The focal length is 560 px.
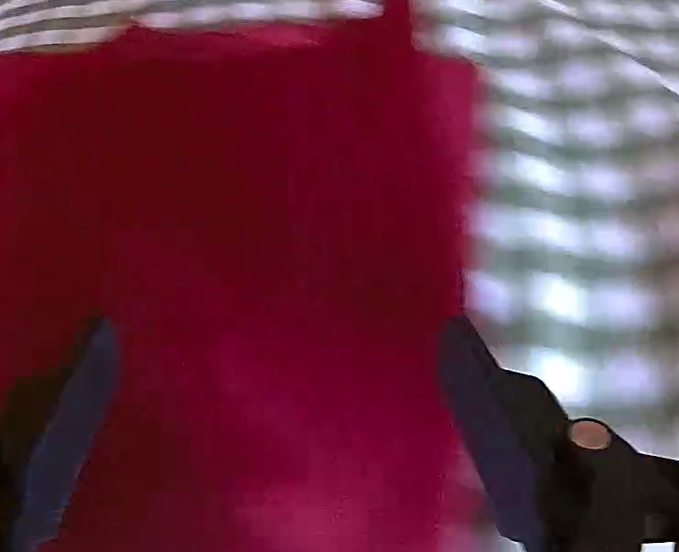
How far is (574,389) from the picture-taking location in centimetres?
17.5

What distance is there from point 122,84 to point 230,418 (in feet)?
0.565

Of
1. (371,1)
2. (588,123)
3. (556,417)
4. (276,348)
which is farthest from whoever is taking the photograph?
(371,1)

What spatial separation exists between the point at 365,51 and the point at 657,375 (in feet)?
0.610

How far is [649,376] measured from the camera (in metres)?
0.172

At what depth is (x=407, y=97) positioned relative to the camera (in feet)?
0.755

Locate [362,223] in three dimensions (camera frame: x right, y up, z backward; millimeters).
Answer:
(9, 19, -210)

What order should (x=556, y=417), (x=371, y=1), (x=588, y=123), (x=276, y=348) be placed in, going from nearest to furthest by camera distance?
(x=556, y=417) < (x=276, y=348) < (x=588, y=123) < (x=371, y=1)

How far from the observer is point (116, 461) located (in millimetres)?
177

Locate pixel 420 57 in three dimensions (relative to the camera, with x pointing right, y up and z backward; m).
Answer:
(0.038, 0.097, -0.240)

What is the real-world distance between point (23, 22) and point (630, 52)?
39.7 centimetres

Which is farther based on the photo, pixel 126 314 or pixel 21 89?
pixel 21 89

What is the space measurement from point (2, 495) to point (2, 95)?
27.0 cm

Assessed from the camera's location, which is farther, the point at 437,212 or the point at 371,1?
the point at 371,1

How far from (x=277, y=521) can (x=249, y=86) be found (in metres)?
0.181

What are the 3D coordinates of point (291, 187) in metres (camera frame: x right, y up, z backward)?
(-0.019, 0.035, -0.218)

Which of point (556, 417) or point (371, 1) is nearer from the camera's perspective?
point (556, 417)

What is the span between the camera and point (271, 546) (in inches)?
6.38

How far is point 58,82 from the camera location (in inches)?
10.17

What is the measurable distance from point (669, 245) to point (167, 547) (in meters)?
0.206

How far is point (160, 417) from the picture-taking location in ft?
0.602

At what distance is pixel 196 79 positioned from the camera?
24.6 centimetres

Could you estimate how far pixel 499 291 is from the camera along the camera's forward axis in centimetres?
19.6
